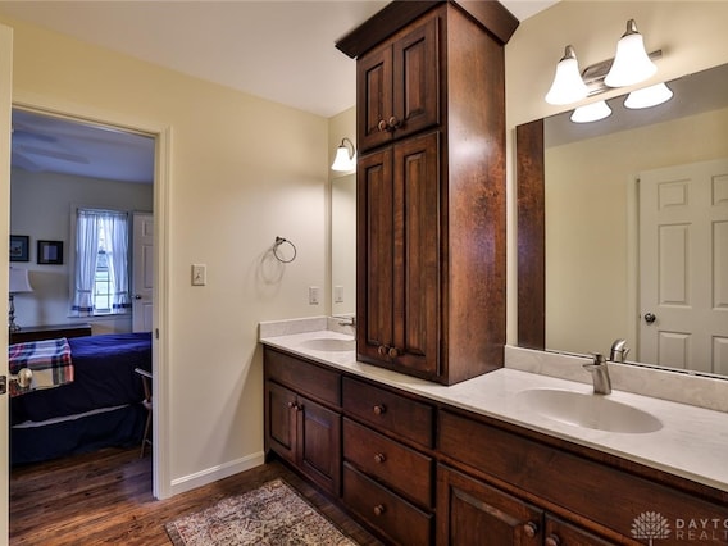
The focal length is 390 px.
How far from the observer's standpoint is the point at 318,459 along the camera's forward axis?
2.04 metres

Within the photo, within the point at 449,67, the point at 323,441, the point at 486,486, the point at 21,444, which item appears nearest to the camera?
the point at 486,486

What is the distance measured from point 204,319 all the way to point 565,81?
215cm

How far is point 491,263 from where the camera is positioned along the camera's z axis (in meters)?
1.74

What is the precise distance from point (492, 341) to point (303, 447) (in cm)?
121

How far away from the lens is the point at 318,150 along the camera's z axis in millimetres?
2814

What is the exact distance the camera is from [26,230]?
4.29m

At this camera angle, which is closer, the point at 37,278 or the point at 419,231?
the point at 419,231

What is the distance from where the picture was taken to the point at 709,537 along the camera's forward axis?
2.87 feet

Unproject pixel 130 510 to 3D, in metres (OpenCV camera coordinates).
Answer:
(-1.22, 1.24, 2.03)

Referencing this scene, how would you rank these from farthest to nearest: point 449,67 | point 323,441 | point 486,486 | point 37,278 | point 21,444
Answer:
point 37,278 → point 21,444 → point 323,441 → point 449,67 → point 486,486

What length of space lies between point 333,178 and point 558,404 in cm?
204

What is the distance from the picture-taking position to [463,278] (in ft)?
5.21

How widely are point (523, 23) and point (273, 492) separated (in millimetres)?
2683

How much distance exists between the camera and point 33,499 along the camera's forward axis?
2.13m

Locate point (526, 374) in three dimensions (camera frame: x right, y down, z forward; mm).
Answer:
(697, 437, 1672)

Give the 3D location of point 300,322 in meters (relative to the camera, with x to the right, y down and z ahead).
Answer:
(-0.44, 0.34, 2.71)

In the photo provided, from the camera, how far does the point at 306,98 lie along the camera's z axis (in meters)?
2.53

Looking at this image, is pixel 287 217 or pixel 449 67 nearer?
pixel 449 67

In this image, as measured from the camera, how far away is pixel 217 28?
5.97ft

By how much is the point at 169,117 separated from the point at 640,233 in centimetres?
235

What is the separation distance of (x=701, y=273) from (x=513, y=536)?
3.50 feet

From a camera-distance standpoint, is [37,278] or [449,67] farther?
[37,278]
